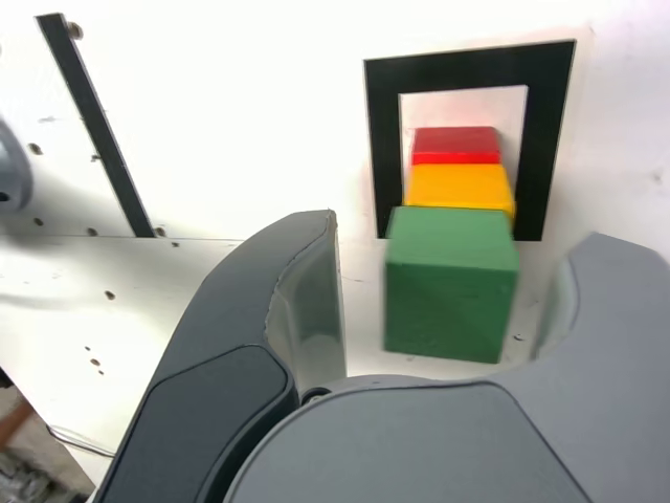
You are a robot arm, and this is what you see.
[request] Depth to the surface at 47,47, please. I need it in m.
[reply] 0.245 m
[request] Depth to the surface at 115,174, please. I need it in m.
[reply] 0.286 m
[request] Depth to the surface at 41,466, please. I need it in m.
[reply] 2.592 m
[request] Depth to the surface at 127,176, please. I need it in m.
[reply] 0.285 m
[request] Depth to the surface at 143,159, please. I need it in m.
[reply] 0.274 m
